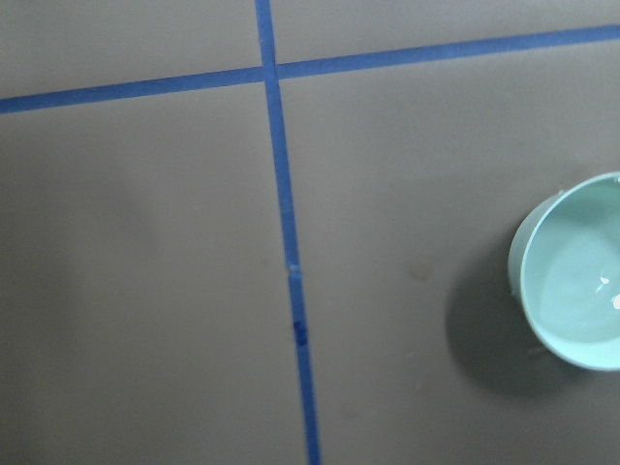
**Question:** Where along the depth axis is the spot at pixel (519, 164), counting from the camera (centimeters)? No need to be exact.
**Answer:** 30

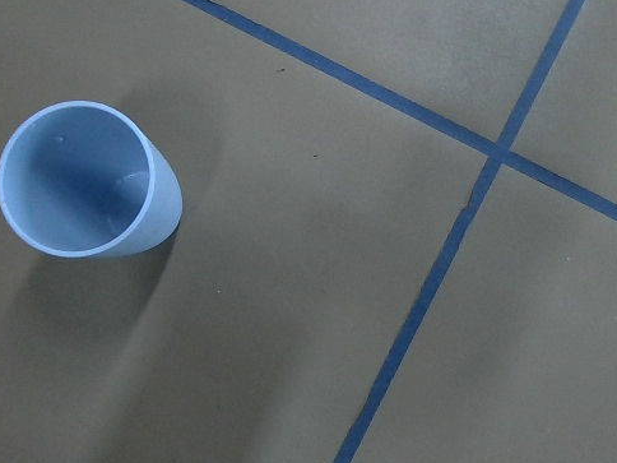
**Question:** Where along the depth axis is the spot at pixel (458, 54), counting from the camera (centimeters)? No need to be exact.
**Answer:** 40

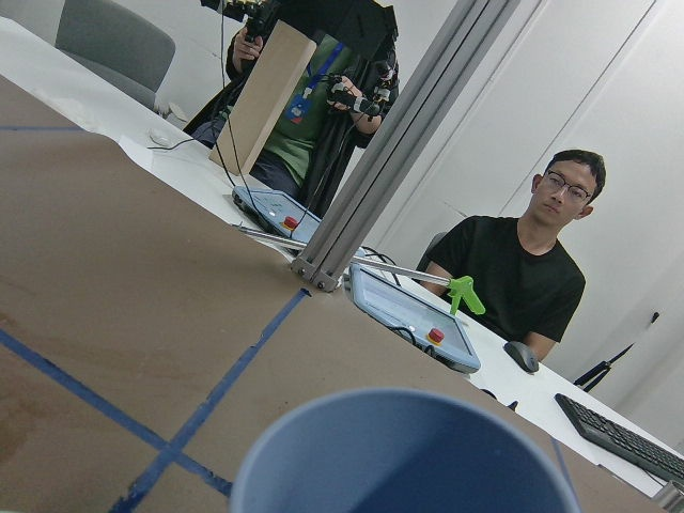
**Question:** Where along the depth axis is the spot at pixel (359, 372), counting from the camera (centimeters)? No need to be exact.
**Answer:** 55

